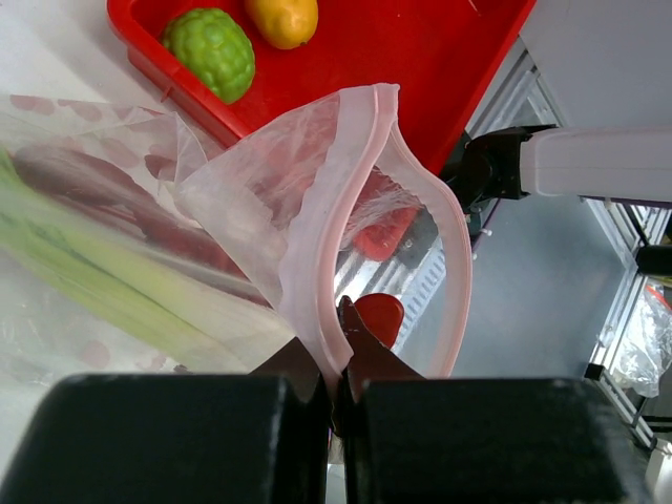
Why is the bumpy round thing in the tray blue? It isn't blue; the bumpy thing in the tray is green.
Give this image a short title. Gripper at an open pink-rimmed bag
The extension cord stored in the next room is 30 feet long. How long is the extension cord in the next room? It is 30 feet long.
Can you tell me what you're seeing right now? My dark gripper is at the rim of an open clear bag with a pale pink edge, next to a red tray holding a bumpy green item and a yellow one, with a spotted clear bag holding something long and green on the left.
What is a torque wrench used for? It is used to tighten bolts or nuts to a specific torque.
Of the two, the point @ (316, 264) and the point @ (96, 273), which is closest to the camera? point @ (316, 264)
